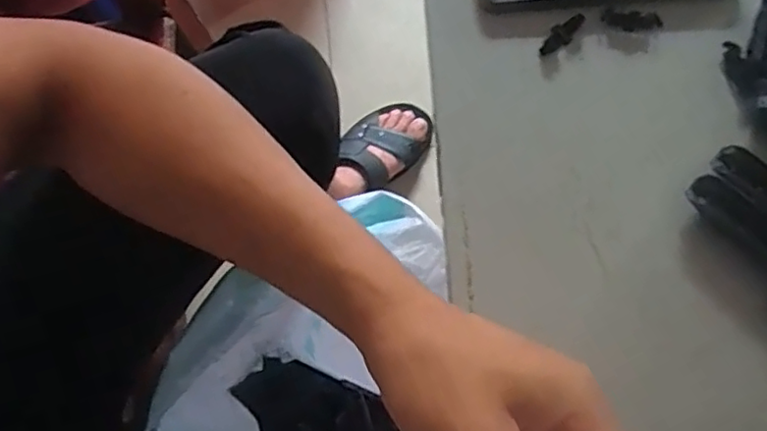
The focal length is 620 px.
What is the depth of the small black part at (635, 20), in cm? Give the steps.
Edge pixels: (600, 20), (663, 23)
True span ≈ 3.9 cm
Span in pixels = √((663 - 600)² + (23 - 20)²) = 63 px
Distance = focal length × true span / span in pixels = 620 × 3.9 / 63 = 38.4 cm
